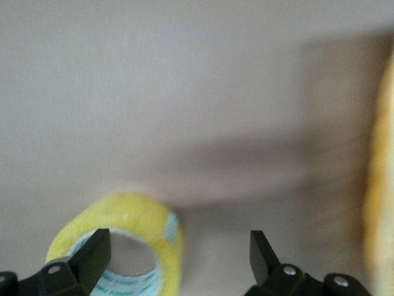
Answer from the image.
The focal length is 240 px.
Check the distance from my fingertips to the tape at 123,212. 64 millimetres.
